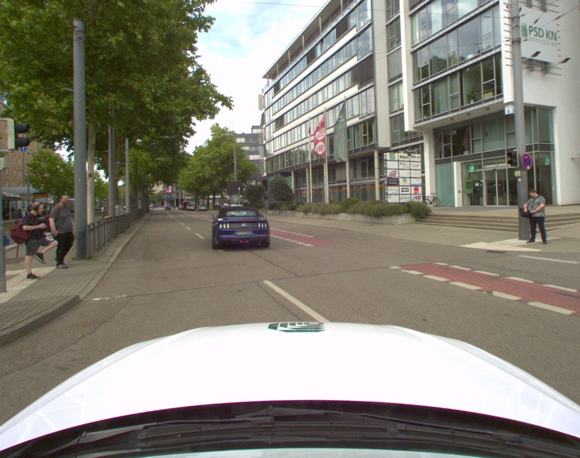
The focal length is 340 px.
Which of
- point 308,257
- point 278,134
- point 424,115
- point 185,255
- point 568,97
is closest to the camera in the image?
point 308,257

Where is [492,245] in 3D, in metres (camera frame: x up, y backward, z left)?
(-0.51, -11.45, -6.74)

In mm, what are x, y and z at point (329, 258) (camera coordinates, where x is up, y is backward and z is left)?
(-738, -9124, -1036)

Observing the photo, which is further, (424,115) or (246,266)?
(424,115)

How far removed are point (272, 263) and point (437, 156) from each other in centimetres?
2532

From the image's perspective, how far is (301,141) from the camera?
1957 inches

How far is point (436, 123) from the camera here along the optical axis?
88.5 feet

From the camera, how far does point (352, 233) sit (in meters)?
16.2

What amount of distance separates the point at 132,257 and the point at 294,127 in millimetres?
44866

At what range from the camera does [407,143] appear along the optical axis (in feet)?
105

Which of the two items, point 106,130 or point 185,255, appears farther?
point 106,130

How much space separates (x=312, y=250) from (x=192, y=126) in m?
6.38

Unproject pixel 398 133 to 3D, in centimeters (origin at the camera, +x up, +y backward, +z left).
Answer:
(969, -3417, -1115)

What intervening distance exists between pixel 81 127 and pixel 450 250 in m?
11.5

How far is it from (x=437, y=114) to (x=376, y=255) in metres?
20.7

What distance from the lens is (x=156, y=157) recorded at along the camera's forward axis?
54.6 metres

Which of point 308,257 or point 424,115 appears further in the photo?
point 424,115

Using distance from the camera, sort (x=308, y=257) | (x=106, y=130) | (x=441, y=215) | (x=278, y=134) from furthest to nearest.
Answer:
(x=278, y=134) → (x=441, y=215) → (x=106, y=130) → (x=308, y=257)

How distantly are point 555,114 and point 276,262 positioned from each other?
75.4 ft

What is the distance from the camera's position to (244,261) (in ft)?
29.5

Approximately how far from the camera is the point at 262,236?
10.4 meters

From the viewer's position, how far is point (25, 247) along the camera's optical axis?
284 inches

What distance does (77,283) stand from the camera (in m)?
6.96
